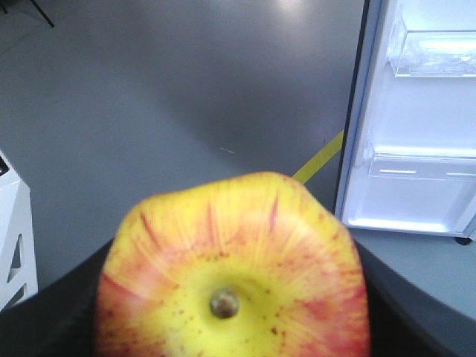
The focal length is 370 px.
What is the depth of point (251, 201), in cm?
8.5
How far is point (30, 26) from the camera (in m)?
2.432
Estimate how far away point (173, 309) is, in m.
0.079
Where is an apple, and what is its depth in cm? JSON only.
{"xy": [236, 267], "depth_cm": 8.2}
